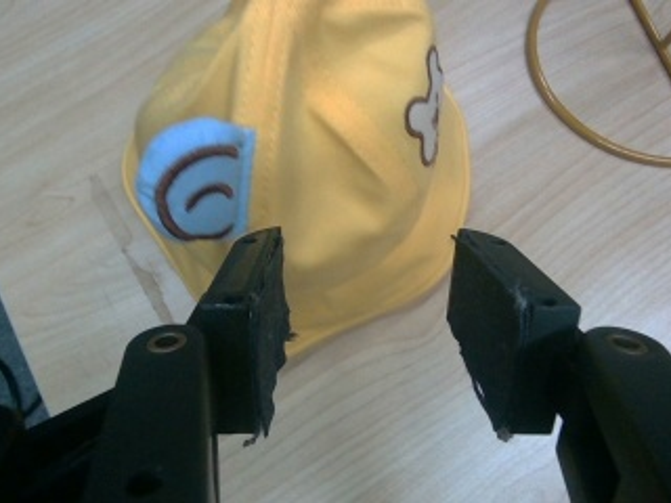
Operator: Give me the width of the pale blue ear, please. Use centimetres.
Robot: 4 cm.
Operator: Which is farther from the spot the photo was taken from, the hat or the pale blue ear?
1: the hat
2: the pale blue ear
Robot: 1
